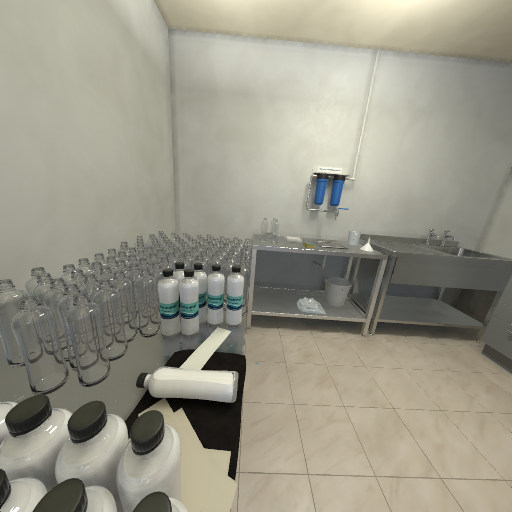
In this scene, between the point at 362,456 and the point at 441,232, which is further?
the point at 441,232

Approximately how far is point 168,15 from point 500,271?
146.27 inches

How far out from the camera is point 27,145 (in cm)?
77.2

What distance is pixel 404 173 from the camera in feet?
6.940

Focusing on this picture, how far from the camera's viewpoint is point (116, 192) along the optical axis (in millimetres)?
1281

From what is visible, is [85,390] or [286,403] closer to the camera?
[85,390]

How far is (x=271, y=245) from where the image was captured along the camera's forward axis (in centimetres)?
174.0

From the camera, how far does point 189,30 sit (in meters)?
1.779

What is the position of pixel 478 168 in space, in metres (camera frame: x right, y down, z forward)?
(2.431, -0.956, 2.100)

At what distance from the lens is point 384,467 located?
3.170 feet

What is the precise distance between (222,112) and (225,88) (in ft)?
0.681

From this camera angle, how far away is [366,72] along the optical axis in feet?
6.127

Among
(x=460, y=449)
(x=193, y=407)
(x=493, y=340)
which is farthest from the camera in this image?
(x=493, y=340)

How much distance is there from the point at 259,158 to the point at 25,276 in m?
1.979

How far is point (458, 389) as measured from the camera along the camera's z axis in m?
1.439

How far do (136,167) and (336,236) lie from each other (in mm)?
2105

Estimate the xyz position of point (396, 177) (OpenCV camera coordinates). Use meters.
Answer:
(1.554, -0.868, 2.127)

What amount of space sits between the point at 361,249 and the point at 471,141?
5.617ft

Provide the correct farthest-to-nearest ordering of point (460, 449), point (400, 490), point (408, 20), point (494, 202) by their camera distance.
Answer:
point (494, 202)
point (408, 20)
point (460, 449)
point (400, 490)

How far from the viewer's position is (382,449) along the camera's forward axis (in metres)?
1.039

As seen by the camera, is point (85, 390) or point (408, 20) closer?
point (85, 390)

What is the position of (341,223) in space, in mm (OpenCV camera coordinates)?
(1007, -383, 2265)

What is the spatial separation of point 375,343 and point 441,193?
1.841 m
